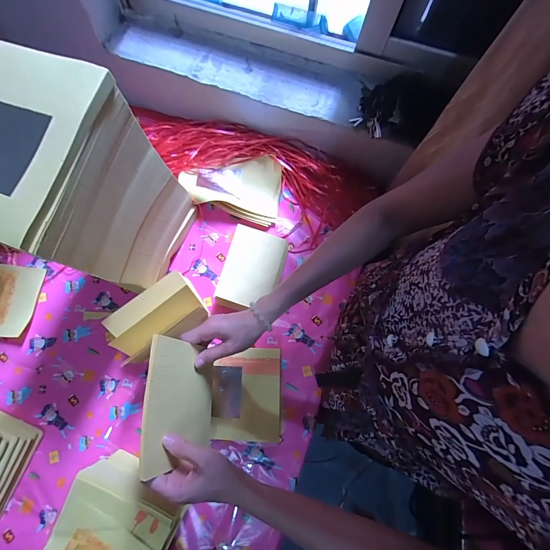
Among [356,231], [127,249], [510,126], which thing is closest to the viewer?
[510,126]

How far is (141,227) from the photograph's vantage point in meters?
0.53

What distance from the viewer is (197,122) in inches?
29.35

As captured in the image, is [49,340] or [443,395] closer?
[443,395]

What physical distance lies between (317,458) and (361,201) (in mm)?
1047

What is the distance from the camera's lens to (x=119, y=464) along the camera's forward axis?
0.50 m

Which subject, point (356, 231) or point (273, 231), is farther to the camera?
point (273, 231)

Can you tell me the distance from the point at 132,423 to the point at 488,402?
601mm

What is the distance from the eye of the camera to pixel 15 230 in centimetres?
30.4

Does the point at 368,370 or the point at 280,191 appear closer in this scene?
the point at 368,370

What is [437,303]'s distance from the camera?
0.28 metres

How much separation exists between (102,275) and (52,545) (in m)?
0.40

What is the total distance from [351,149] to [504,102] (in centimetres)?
29.3

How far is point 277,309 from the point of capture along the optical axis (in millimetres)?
436

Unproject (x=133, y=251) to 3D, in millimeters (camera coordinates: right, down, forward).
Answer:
(-258, -42, 529)

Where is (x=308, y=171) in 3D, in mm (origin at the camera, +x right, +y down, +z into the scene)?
(73, -234, 704)

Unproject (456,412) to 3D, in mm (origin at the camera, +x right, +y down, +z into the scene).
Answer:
(131, 101, 227)

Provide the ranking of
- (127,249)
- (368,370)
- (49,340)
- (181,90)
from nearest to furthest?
(368,370)
(127,249)
(49,340)
(181,90)

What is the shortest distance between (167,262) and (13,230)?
1.140 feet

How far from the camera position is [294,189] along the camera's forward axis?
725mm

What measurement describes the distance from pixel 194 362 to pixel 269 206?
16.83 inches

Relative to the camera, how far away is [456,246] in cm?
27.0

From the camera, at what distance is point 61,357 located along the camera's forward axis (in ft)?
1.96
